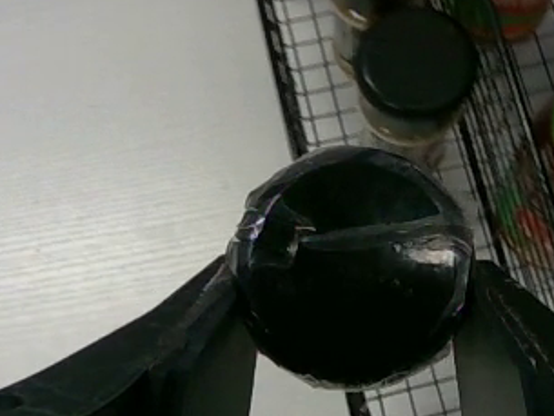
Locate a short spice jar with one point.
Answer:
(351, 264)

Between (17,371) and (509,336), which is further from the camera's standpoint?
(17,371)

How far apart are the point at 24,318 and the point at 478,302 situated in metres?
0.31

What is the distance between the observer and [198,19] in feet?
1.30

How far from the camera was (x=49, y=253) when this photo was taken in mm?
384

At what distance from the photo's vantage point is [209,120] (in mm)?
384

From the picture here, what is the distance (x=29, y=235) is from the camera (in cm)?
38.8

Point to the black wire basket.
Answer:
(306, 13)

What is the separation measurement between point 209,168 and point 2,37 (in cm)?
14.6

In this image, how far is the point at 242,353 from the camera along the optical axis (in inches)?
5.23

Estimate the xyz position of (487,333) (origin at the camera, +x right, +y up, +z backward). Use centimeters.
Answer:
(3.2, -1.9, -10.6)

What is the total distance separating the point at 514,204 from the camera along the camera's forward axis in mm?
246

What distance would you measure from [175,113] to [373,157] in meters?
0.28

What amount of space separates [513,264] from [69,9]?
0.916 feet

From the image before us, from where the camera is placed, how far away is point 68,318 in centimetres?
37.5

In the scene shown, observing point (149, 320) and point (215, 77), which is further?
point (215, 77)

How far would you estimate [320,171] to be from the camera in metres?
0.12

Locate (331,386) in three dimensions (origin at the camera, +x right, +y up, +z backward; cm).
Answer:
(0.9, -3.0, -12.2)

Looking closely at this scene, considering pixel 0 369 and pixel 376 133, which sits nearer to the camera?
pixel 376 133
